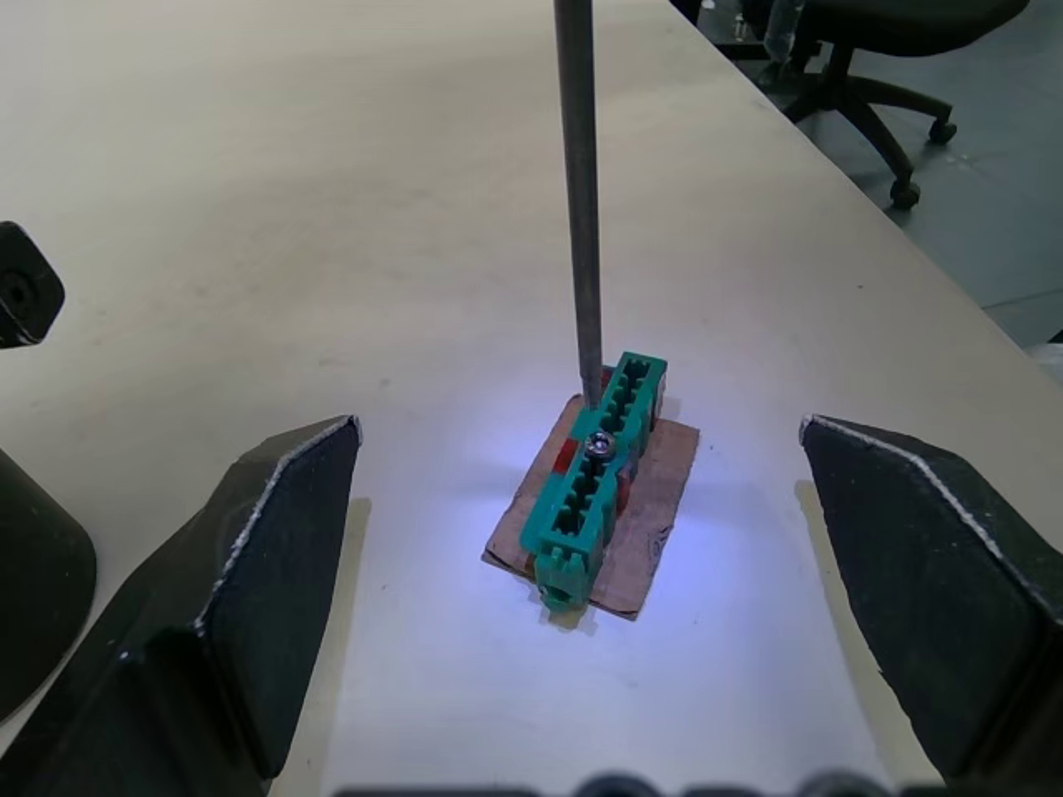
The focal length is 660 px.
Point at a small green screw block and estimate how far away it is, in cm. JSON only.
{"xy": [567, 532], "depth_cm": 9.9}
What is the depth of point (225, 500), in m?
0.071
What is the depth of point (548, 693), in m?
0.096
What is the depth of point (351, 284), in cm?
16.0
